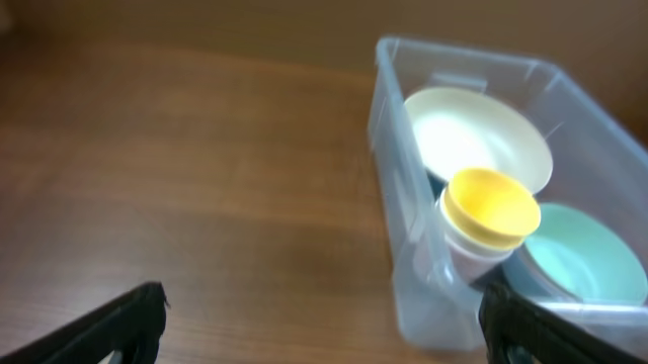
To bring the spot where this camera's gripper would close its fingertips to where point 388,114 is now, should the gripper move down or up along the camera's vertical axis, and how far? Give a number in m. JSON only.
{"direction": "up", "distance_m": 0.121}

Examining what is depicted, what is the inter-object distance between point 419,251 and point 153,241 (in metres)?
0.27

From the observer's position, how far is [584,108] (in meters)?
0.42

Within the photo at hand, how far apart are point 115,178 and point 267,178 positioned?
0.18 meters

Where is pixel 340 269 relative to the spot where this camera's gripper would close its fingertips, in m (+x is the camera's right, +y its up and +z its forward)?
(0.017, -0.058, 0.256)

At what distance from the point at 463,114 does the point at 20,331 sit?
1.823ft

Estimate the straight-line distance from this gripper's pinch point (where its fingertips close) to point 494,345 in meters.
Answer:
0.05

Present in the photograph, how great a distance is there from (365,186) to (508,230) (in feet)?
0.64

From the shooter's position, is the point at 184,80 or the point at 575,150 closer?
the point at 575,150

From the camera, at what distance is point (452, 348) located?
307 mm

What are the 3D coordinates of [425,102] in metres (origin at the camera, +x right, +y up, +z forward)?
(0.147, 0.119, 0.481)

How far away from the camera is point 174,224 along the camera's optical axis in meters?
0.36

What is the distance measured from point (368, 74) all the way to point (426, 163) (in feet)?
0.94

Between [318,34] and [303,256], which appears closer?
[303,256]

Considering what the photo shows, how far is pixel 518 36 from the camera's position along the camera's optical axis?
0.59 m

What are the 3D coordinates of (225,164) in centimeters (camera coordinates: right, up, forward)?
(-13.2, 2.5, 43.4)

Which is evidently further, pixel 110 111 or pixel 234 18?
pixel 234 18

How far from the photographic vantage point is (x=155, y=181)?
396 mm

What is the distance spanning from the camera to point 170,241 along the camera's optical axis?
0.34 meters

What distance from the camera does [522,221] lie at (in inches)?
10.86

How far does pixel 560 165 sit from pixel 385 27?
1.197ft

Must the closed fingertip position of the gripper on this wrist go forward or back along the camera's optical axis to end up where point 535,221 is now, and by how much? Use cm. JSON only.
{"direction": "forward", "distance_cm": 16.9}

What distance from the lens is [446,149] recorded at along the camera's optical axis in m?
0.47

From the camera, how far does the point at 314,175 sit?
17.43 inches

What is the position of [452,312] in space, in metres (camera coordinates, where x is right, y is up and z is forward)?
(0.096, -0.098, 0.247)

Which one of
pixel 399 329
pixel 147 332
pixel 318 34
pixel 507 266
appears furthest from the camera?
pixel 318 34

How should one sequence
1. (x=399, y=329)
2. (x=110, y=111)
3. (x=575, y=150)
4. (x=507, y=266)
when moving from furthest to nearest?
(x=110, y=111), (x=575, y=150), (x=507, y=266), (x=399, y=329)
